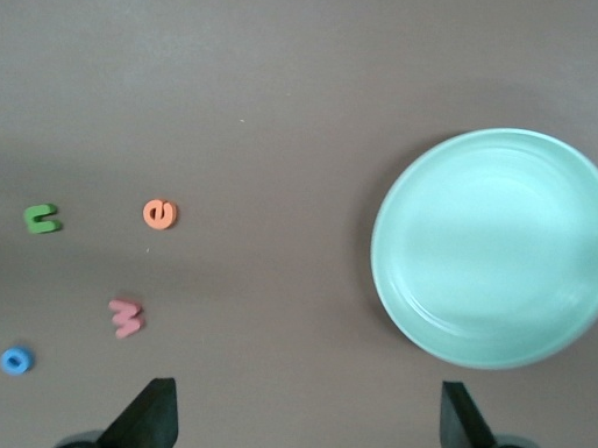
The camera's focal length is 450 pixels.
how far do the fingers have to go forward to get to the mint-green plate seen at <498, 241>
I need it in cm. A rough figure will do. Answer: 22 centimetres
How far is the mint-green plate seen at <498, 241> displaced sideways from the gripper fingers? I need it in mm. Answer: right by 144 millimetres
